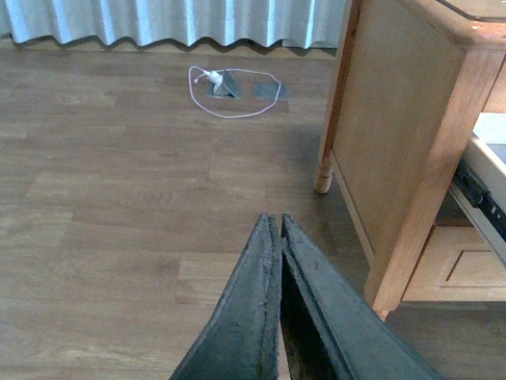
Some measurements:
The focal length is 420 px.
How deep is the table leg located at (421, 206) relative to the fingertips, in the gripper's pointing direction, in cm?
30.3
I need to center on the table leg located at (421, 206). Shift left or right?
right
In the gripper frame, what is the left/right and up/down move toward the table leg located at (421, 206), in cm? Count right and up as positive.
[21.3, -23.1]
